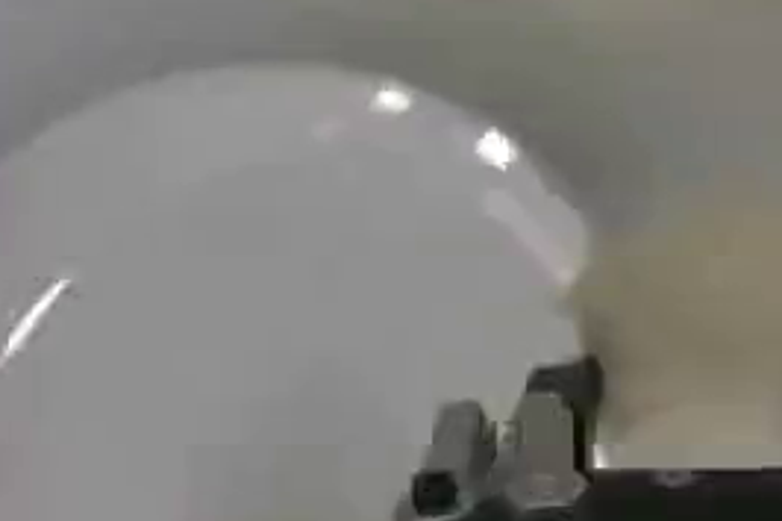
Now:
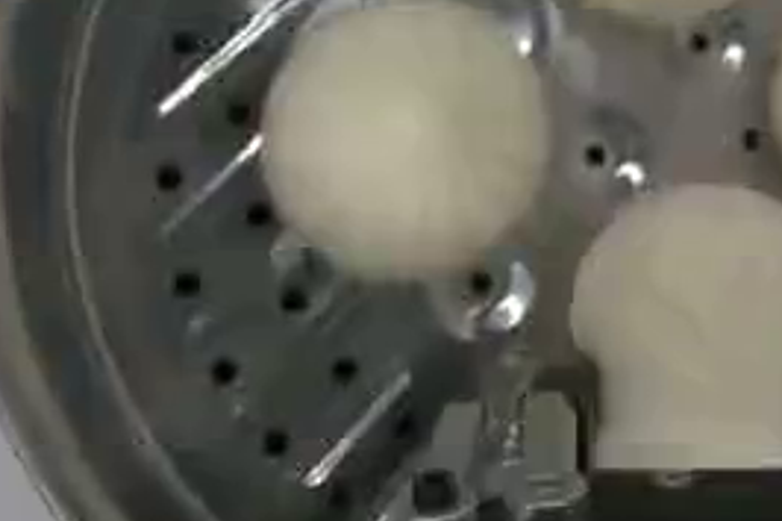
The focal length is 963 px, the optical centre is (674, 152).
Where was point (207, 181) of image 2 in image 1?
out of view
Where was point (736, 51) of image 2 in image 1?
out of view
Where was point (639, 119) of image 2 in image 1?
out of view
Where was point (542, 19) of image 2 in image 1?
out of view
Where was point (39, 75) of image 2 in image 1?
out of view
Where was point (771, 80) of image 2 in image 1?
out of view
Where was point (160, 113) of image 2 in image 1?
out of view
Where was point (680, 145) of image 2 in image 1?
out of view
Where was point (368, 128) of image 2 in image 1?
out of view
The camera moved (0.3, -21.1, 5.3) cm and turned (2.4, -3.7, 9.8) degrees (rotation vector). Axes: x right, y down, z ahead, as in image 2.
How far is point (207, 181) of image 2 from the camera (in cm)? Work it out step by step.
Same point in image 1: out of view, so can't triangulate
Estimated depth ≈ 25.3 cm
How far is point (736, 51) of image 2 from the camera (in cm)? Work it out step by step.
Same point in image 1: out of view, so can't triangulate
Estimated depth ≈ 31.1 cm
